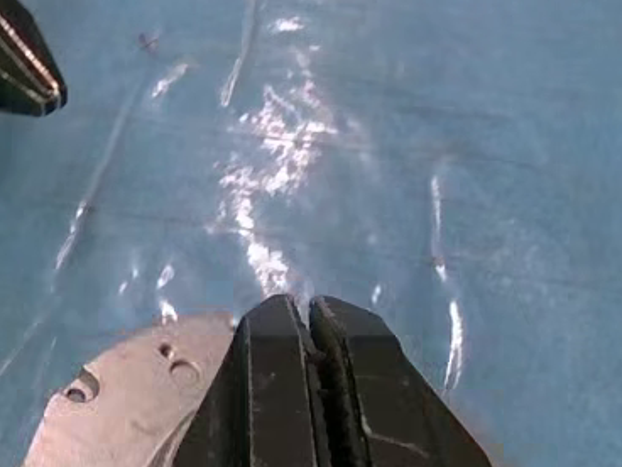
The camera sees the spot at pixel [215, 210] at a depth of 7.8 inches.
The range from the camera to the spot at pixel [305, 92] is 9.0 inches.
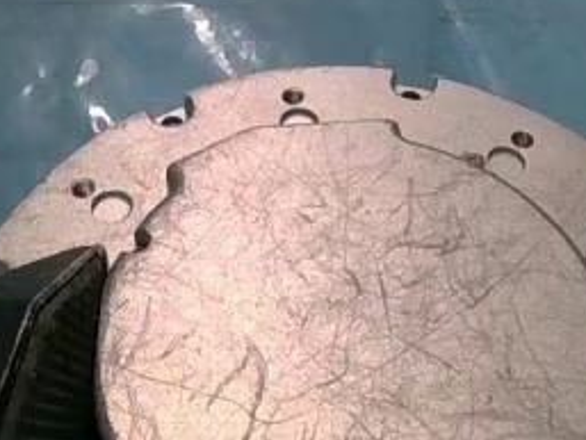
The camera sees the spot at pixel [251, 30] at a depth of 7.0 inches.
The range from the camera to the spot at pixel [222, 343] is 3.5 inches.
